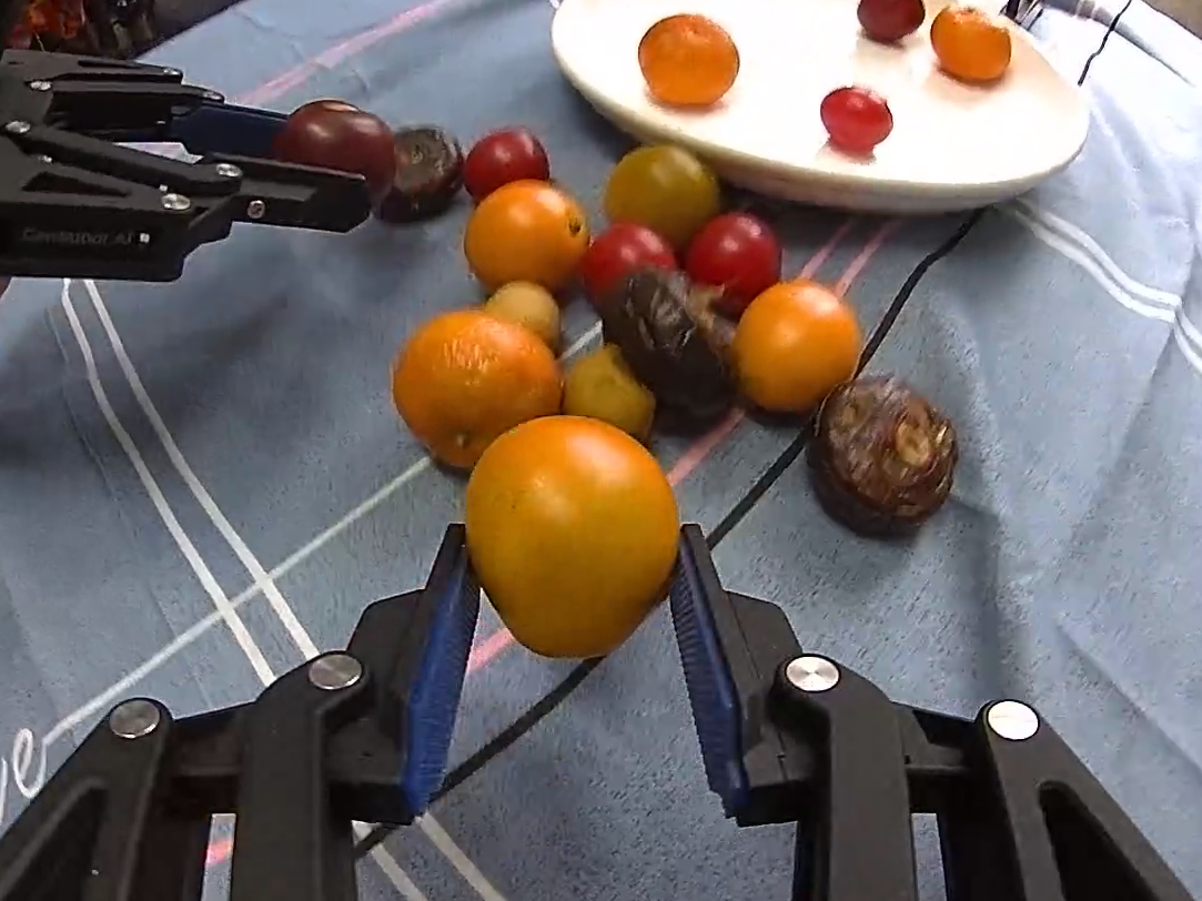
### To land on the orange at pixel (568, 505), should the white plate at pixel (962, 144) move up or down on screen?
Down

### what's the camera-frame offset from the white plate at pixel (962, 144) to the dark brown wrinkled fruit at pixel (882, 449) (left/right, up/down, forward/back)? Round it.
Left by 0.10 m, down by 0.12 m, back by 0.10 m

### Which way must the dark brown wrinkled fruit at pixel (882, 449) move to reach the orange at pixel (568, 505), left or right?
Left

### i need to know: does the orange at pixel (568, 505) go farther from the camera or closer to the camera when it's moved to the dark brown wrinkled fruit at pixel (882, 449)?
Farther

### Is the orange at pixel (568, 505) thinner than 0.066 m across?
Yep

